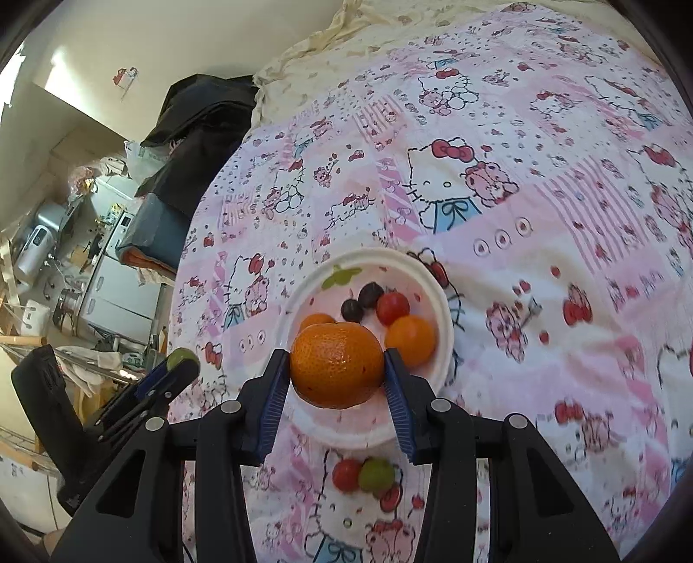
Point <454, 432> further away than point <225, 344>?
no
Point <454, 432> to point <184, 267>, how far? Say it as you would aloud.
twenty-one inches
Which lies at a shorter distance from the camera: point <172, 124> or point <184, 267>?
point <184, 267>
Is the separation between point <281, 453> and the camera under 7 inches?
no
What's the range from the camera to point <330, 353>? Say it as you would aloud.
four inches
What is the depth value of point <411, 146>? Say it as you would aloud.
twelve inches
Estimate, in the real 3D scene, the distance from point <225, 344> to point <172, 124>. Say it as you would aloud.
forty-three inches
